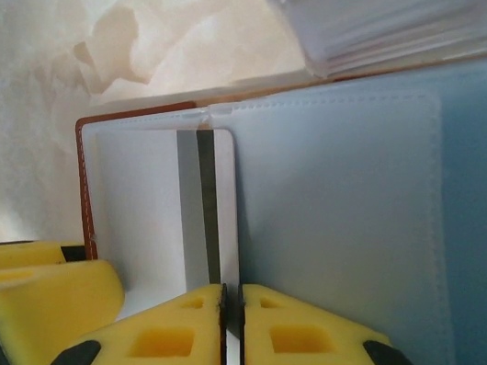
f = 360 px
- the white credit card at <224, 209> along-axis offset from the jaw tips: 6 mm
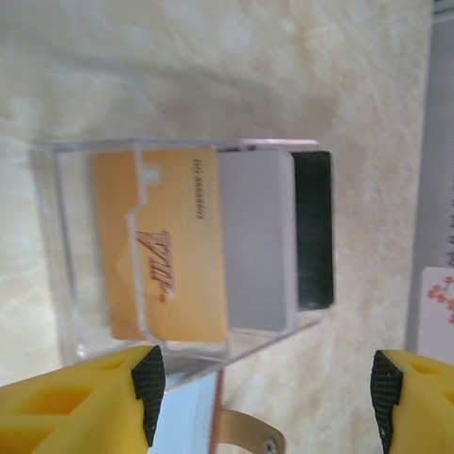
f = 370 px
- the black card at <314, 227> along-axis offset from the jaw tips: 108 mm
